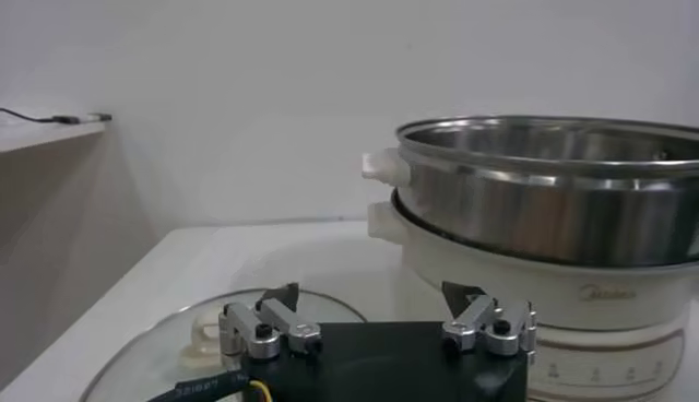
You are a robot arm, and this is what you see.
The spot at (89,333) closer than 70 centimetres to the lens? yes
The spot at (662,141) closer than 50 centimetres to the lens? yes
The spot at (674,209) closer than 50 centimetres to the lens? yes
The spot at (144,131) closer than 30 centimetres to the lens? no
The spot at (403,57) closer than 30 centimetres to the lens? no
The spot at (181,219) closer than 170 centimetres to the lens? yes
